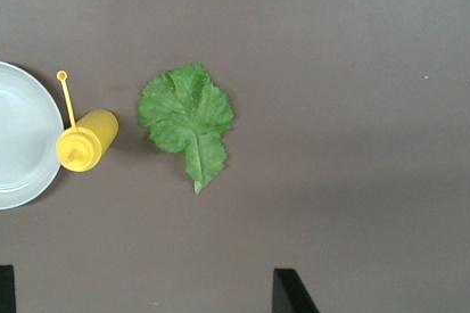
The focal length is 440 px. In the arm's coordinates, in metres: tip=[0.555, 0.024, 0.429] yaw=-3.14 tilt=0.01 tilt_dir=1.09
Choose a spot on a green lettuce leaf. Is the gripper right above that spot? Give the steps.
Green lettuce leaf: pixel (186, 113)
Going straight down, the gripper lands at: (167, 124)
Error right in the image ≈ 0.025 m
Error up in the image ≈ 0.014 m
Image right, in the arm's axes = (cos(yaw), sin(yaw)) = (cos(-3.14), sin(-3.14)) = (-1.000, -0.002)
Image up, in the arm's axes = (-sin(yaw), cos(yaw)) = (0.002, -1.000)
Move = error right × image right + error up × image up = 0.025 × (-1.000, -0.002) + 0.014 × (0.002, -1.000) = (-0.025, -0.014) m
New position = tip + move = (0.555, 0.024) + (-0.025, -0.014) = (0.530, 0.010) m
Distance to move = √((-0.025)² + (-0.014)²) = 0.029 m
Lined up (within 0.02 m)? 0.029 ≥ 0.02, so no
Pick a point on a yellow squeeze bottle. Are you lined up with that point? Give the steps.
Yellow squeeze bottle: pixel (81, 145)
Going straight down, the gripper lands at: (167, 124)
Error right in the image ≈ -0.083 m
Error up in the image ≈ -0.001 m
Image right, in the arm's axes = (cos(yaw), sin(yaw)) = (cos(-3.14), sin(-3.14)) = (-1.000, -0.002)
Image up, in the arm's axes = (-sin(yaw), cos(yaw)) = (0.002, -1.000)
Move = error right × image right + error up × image up = -0.083 × (-1.000, -0.002) + (-0.001) × (0.002, -1.000) = (0.083, 0.001) m
New position = tip + move = (0.555, 0.024) + (0.083, 0.001) = (0.638, 0.025) m
Distance to move = √(0.083² + 0.001²) = 0.083 m
Lined up (within 0.02 m)? 0.083 ≥ 0.02, so no
